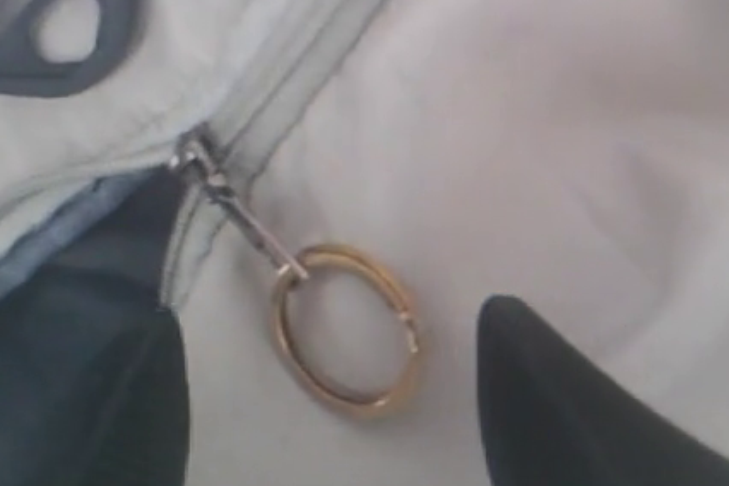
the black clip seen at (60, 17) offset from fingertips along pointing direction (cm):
6.0
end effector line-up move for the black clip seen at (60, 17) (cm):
left: 4.9 / up: 4.0
